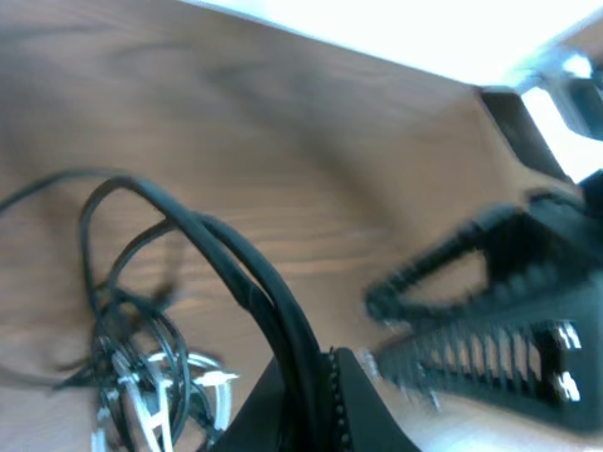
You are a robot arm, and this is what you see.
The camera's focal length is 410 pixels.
Q: Determine whether pixel column 397, row 35 or pixel column 59, row 365 is closer to the camera.
1) pixel column 59, row 365
2) pixel column 397, row 35
A: 1)
Q: How long would a straight line from pixel column 101, row 285 to pixel column 113, row 83 be?
1) 194 millimetres
2) 113 millimetres
A: 1)
Q: I'm trying to figure out if pixel column 113, row 83 or pixel column 101, row 285 is closer to the camera. Which?
1) pixel column 113, row 83
2) pixel column 101, row 285
A: 2)
Q: Which is at a greater distance from the camera, pixel column 329, row 230 or pixel column 37, row 74?
1) pixel column 37, row 74
2) pixel column 329, row 230
A: 2)
Q: Has pixel column 122, row 209 got more than 240 millimetres of space between it and the camera?
1) No
2) Yes
A: 2)
Q: Tell me the distance between pixel column 329, row 230 and pixel column 37, row 74.
1) 334 millimetres
2) 139 millimetres
3) 516 millimetres
4) 216 millimetres
A: 1)
Q: Give me the direct distance from pixel column 397, row 35 to pixel column 122, row 209.
1) 344 millimetres
2) 825 millimetres
3) 1277 millimetres
4) 532 millimetres
A: 4)
